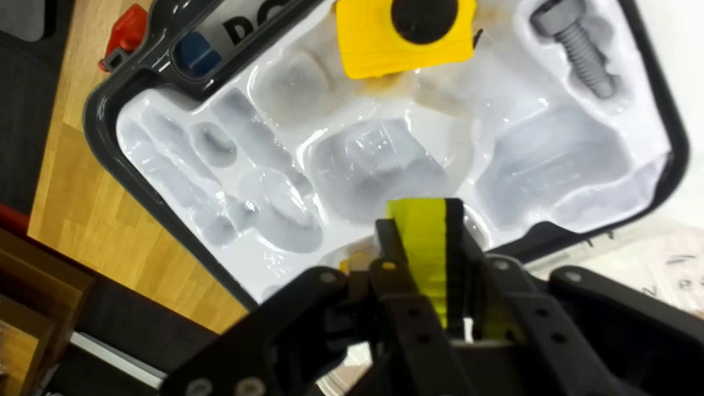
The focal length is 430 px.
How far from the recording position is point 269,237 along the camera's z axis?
0.28 m

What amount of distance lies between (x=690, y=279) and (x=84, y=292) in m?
1.68

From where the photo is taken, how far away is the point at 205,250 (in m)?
0.29

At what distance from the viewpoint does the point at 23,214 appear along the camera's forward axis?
1.50 m

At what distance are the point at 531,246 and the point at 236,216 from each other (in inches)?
7.25

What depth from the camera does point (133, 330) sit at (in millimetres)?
1678

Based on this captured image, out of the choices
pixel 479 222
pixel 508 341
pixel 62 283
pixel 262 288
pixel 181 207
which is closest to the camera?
pixel 508 341

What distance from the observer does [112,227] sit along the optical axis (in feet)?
1.59

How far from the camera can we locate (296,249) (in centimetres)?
27.8

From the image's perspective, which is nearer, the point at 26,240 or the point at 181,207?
the point at 181,207

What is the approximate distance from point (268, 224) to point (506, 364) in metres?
0.20

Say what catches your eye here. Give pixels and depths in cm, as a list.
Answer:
- grey screw [580, 44]: 18.5 cm

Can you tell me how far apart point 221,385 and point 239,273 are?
0.725 feet

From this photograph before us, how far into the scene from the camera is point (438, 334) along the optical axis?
91 mm

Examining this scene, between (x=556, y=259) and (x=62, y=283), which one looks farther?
(x=62, y=283)

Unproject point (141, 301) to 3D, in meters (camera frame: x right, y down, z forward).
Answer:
(-0.787, 0.387, 1.582)

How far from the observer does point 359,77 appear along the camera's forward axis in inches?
8.18

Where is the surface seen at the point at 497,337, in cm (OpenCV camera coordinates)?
(3.8, 3.6, 11.1)
